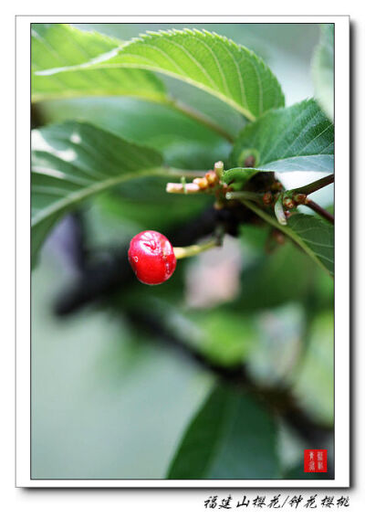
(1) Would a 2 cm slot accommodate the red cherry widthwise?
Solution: Yes.
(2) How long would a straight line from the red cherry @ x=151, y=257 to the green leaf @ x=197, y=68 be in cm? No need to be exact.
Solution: 5 cm.
